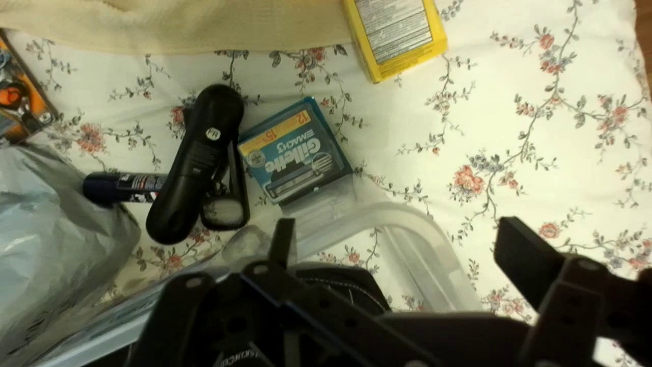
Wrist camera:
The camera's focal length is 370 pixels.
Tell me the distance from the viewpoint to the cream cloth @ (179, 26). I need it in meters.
0.388 m.

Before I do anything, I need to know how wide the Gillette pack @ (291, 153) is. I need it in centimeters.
10.5 cm.

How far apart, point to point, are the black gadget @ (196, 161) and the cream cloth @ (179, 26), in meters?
0.141 m.

